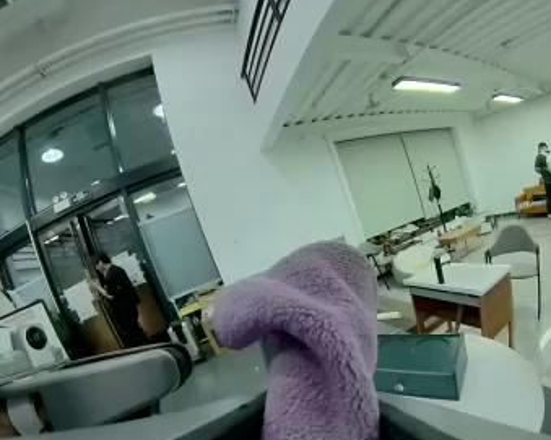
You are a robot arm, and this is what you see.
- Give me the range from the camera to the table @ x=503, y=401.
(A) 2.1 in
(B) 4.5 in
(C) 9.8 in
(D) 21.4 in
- (C)
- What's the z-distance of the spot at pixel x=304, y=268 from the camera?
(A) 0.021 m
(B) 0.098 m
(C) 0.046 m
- (B)
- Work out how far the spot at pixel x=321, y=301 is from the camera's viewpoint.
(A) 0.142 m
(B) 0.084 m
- (B)
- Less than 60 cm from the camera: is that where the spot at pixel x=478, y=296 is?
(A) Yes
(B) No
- (B)
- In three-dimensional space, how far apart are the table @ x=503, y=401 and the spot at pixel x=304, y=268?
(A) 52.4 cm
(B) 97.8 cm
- (A)
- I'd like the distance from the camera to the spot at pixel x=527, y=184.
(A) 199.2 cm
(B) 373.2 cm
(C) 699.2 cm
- (B)
